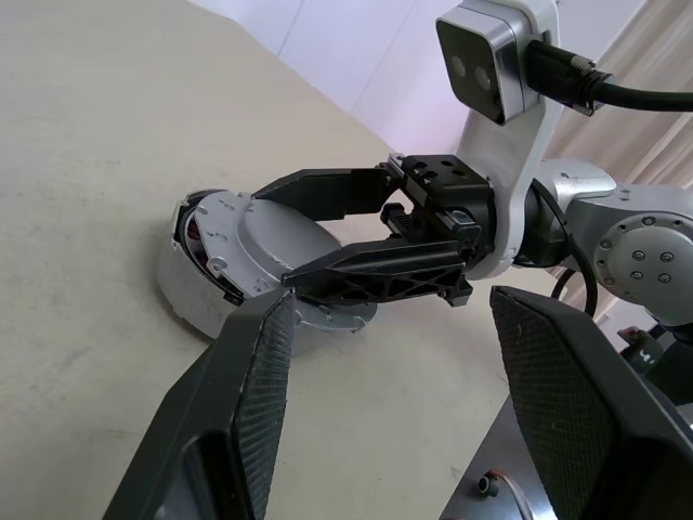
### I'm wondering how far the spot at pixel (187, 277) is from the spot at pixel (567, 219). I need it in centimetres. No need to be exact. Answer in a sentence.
The vector from the spot at pixel (567, 219) to the spot at pixel (187, 277) has a length of 20cm.

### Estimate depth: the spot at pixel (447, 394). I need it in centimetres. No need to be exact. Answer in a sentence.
The camera sees the spot at pixel (447, 394) at a depth of 25cm.

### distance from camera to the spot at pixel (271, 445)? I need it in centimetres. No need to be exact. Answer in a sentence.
The z-distance from the camera to the spot at pixel (271, 445) is 8cm.

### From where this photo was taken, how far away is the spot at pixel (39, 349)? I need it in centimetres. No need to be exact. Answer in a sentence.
Along the camera's viewing axis, the spot at pixel (39, 349) is 14cm out.

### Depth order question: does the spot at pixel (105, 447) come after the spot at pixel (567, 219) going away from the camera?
No

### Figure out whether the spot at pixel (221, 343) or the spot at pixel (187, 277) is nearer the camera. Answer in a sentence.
Of the spot at pixel (187, 277) and the spot at pixel (221, 343), the one in front from the camera's view is the spot at pixel (221, 343).

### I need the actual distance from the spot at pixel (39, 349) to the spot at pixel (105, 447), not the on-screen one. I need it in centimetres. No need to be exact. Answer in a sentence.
The estimated distance from the spot at pixel (105, 447) to the spot at pixel (39, 349) is 4cm.

